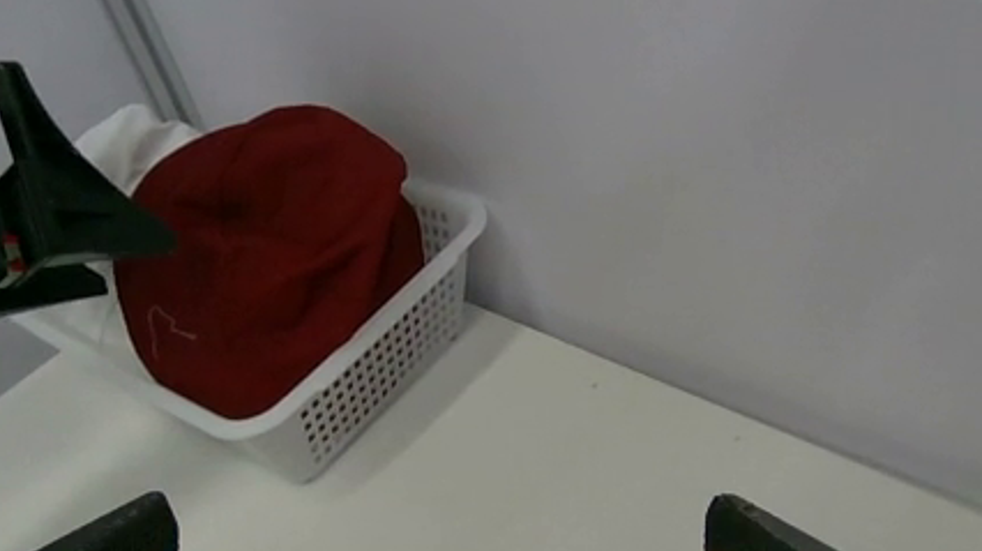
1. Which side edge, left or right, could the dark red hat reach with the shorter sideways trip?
left
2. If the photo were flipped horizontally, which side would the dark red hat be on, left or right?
right
